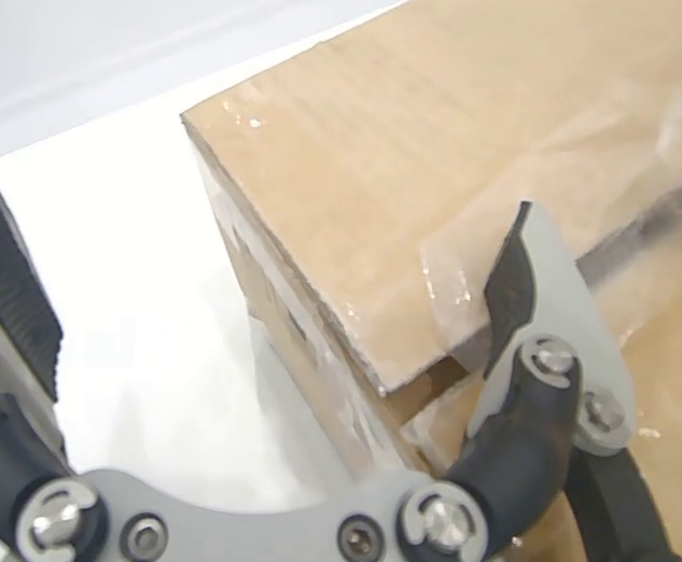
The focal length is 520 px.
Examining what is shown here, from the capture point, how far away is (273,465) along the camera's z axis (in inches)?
10.87

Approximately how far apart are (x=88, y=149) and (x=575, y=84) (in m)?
0.343

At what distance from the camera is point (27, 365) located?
8.5cm

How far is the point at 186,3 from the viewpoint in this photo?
1458 millimetres

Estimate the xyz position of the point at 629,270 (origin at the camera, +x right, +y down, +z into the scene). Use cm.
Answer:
(6.9, -0.3, 13.6)

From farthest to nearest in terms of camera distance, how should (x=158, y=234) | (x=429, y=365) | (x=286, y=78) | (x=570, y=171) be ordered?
(x=158, y=234) > (x=286, y=78) > (x=570, y=171) > (x=429, y=365)

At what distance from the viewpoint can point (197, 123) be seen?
158 millimetres

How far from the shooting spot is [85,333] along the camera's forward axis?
30.4 cm

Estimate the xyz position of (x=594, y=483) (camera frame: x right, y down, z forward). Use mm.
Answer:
(36, 29, 86)

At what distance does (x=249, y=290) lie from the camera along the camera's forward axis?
247 millimetres

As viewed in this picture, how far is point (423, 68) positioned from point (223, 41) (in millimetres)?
1383

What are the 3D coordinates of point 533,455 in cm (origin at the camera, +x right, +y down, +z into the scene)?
(2.4, 2.1, 7.3)

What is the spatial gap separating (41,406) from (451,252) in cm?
9.5

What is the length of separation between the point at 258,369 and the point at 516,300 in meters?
0.212

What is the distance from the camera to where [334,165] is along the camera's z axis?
148 mm

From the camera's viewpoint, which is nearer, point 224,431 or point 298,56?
point 298,56

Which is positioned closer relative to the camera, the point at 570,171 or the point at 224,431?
the point at 570,171

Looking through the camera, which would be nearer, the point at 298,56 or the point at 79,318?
the point at 298,56

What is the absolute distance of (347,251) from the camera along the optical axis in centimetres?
13.5

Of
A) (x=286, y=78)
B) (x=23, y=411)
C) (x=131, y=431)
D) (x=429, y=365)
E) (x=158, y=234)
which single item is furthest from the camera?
(x=158, y=234)

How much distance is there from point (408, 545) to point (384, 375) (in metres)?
0.058

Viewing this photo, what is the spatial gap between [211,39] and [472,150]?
1.437 metres

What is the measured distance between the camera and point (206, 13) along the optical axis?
1426 mm
